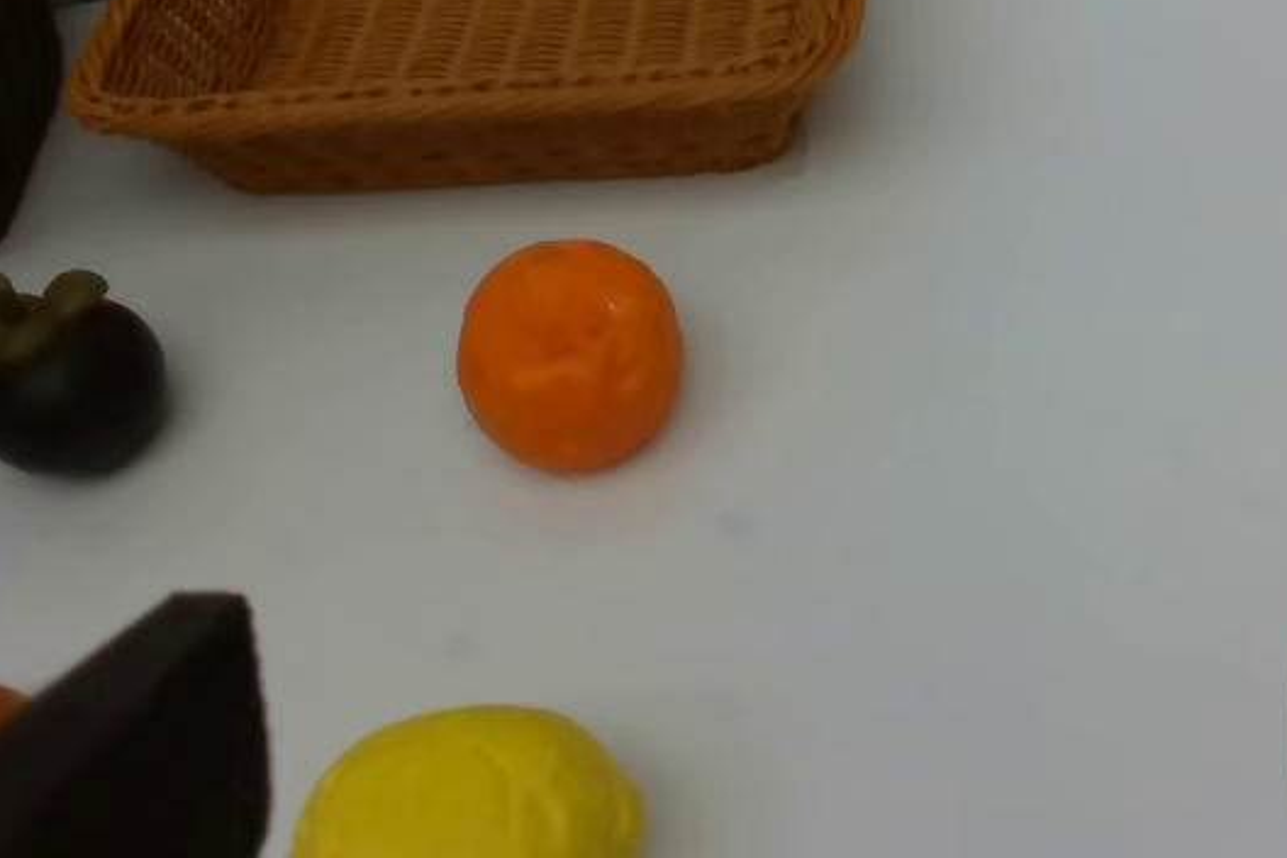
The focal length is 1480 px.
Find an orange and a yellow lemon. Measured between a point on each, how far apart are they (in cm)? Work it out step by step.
Orange: pixel (569, 347), depth: about 44.6 cm
Yellow lemon: pixel (481, 783), depth: about 34.5 cm
Gap in the image plane: about 9.6 cm
Depth gap = 44.6 - 34.5 = 10.1 cm
Distance = sqrt(gap in the image plane^2 + depth gap^2) = sqrt(9.6^2 + 10.1^2) = 13.9 cm
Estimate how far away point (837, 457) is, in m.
0.466
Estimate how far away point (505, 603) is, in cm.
44.3
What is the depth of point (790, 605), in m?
0.432
